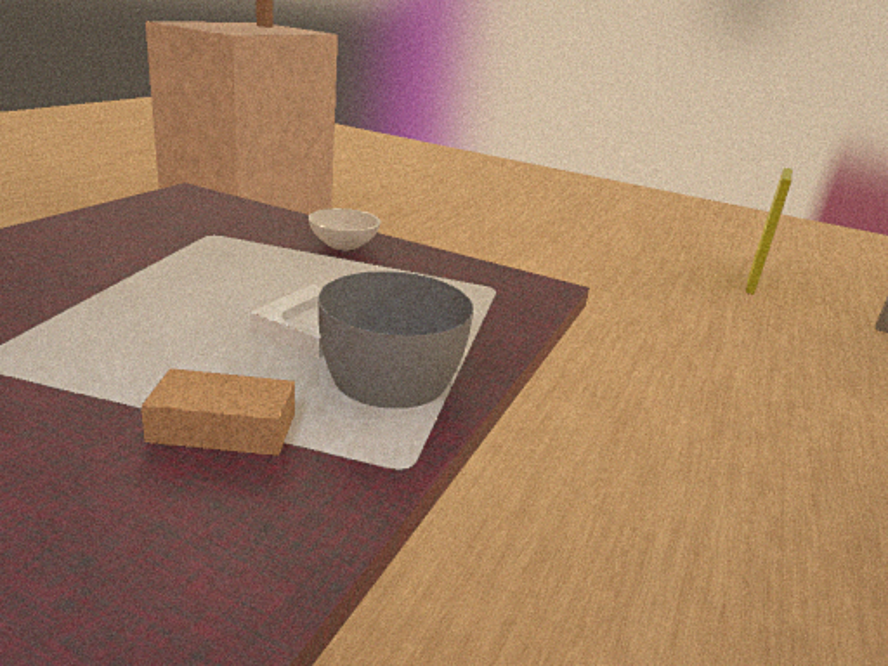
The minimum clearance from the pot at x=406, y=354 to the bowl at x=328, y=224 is 241 mm.
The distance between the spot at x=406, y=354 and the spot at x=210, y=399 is 153 mm.
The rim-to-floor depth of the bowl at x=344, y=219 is 30 mm.
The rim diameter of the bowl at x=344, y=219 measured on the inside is 89 mm.
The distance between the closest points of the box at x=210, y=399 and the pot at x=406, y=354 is 42 mm.
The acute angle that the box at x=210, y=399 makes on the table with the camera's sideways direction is 1°.
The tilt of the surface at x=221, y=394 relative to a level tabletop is 0°.
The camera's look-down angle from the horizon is 26°.
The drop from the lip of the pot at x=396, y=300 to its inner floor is 73 mm.
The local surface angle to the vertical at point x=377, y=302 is 8°.
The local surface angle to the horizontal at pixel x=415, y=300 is 84°.
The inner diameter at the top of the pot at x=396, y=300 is 133 mm.
